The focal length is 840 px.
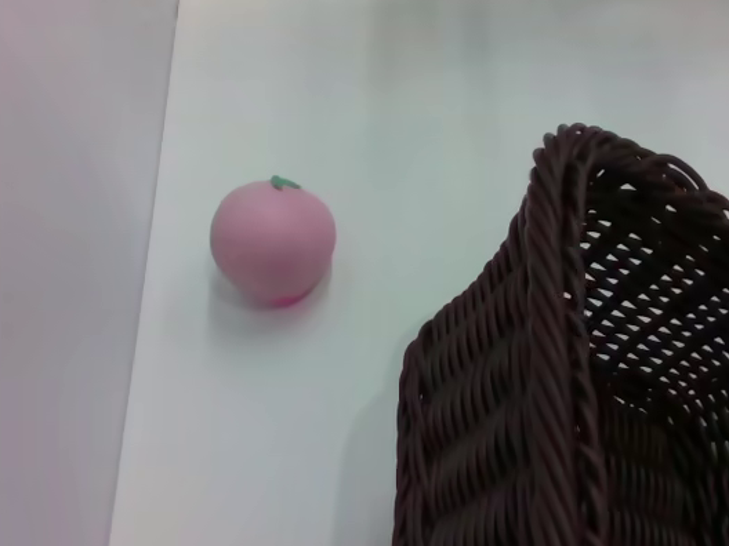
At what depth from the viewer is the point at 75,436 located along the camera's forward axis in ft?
1.26

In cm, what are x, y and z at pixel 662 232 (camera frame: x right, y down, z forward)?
(11.4, -1.6, 32.7)

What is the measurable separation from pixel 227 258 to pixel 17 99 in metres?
0.12

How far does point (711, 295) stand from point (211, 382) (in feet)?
0.79

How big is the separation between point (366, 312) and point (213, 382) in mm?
87

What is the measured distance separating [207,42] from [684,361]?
363mm

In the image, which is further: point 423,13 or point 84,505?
point 423,13

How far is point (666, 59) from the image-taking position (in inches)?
18.78

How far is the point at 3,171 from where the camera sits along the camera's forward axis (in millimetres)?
348

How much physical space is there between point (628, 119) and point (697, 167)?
4.6cm

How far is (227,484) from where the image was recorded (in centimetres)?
40.5

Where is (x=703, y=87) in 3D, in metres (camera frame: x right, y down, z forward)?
(0.183, -0.101, 0.463)

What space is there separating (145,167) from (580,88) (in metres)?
0.25

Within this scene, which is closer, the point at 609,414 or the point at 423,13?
the point at 609,414

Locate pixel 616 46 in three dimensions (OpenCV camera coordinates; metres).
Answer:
(0.144, -0.130, 0.489)

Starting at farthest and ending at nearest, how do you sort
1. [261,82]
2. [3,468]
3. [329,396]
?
[261,82] → [329,396] → [3,468]

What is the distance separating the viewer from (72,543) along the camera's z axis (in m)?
0.37

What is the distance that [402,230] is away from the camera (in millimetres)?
456

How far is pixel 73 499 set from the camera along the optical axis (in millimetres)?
376

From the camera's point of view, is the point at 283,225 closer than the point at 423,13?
Yes

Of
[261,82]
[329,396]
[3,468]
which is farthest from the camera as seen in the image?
[261,82]

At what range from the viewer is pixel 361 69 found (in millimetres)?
519

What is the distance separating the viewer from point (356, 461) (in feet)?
1.31
